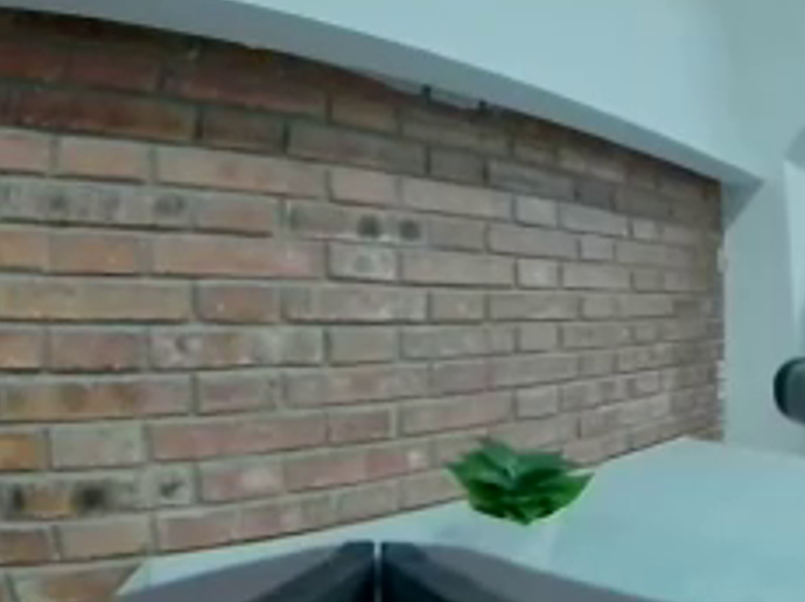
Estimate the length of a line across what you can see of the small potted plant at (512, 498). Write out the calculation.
True size ≈ 12.3 cm
Endpoints: (454, 469), (554, 519)
Size in pixels = √((554 - 454)² + (519 - 469)²) = 112 px
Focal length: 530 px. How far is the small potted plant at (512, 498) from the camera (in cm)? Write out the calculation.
Depth = focal length · true size / size in pixels = 530 · 12.3 / 112 = 58.2 cm
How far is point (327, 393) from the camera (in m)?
0.725
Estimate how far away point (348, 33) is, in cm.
62.9
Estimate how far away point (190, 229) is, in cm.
64.2
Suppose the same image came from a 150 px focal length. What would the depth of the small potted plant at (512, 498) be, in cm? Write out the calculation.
Depth = focal length · true size / size in pixels = 150 · 12.3 / 112 = 16.5 cm
